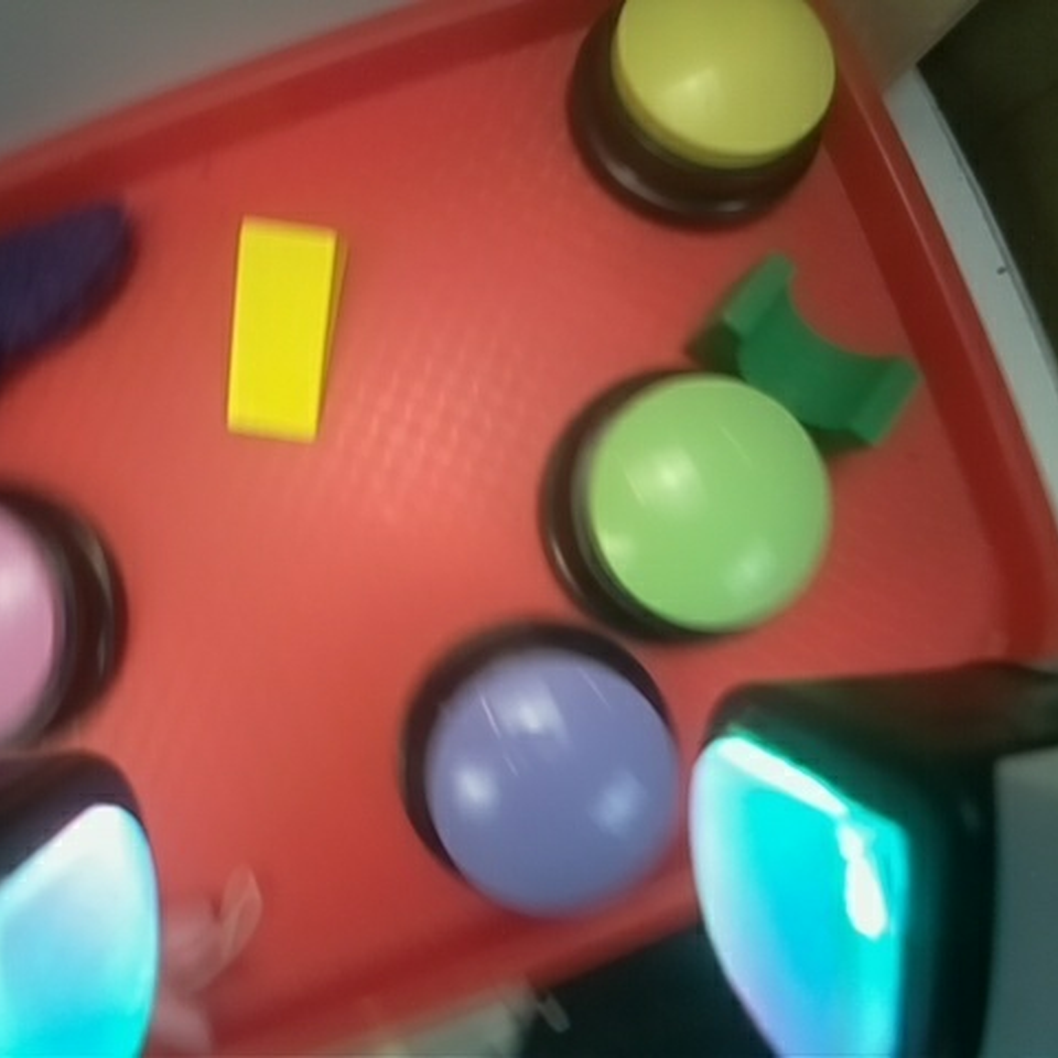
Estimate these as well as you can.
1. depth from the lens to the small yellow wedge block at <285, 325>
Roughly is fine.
Approximately 22 centimeters.
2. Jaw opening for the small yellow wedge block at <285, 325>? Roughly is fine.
About 3 centimeters.
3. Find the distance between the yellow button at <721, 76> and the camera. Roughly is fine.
It's 21 centimeters away.
